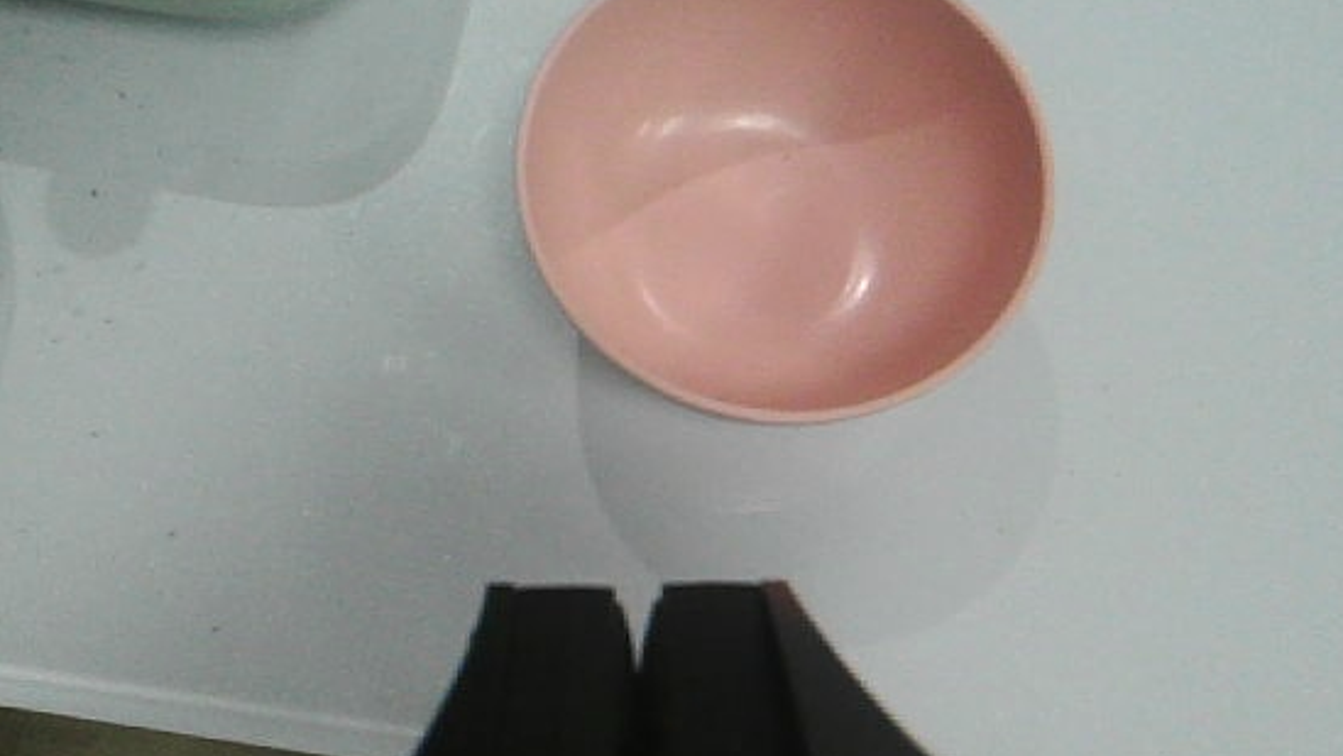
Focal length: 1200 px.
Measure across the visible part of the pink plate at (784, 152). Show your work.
True size ≈ 13.7 cm
Opposite edges: (519, 178), (1048, 178)
Size in the image = 1048 − 519 = 529 px
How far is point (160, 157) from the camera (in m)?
0.366
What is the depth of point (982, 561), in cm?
33.3
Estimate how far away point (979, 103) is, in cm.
32.1
